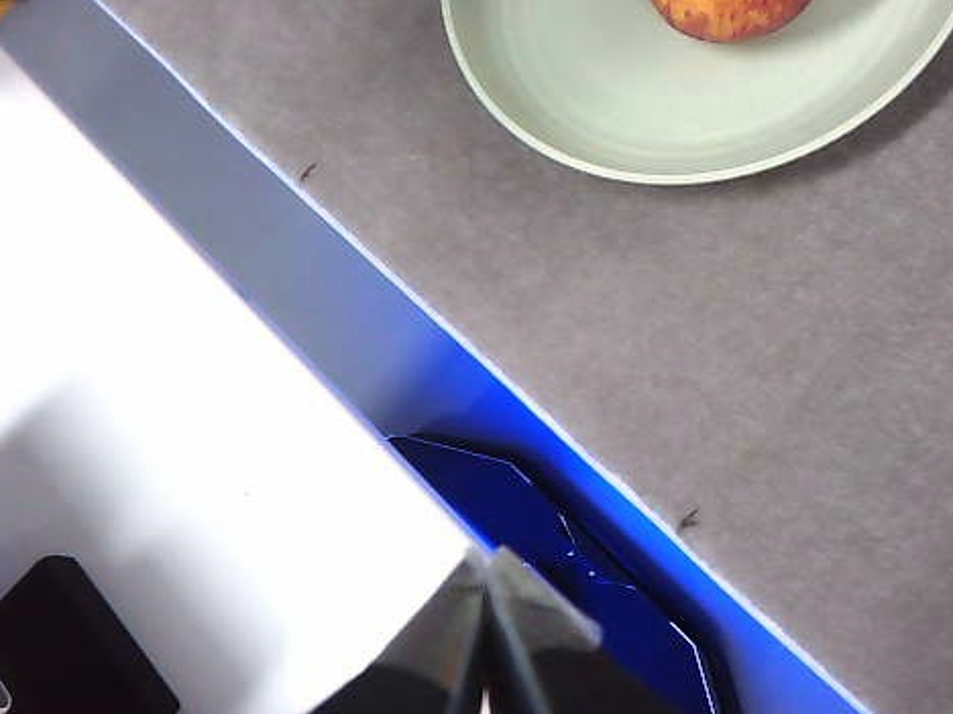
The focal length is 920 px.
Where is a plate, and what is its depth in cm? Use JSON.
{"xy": [561, 39], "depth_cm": 37.6}
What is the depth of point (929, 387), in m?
0.312
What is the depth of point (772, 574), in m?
0.313
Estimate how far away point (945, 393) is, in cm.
31.0
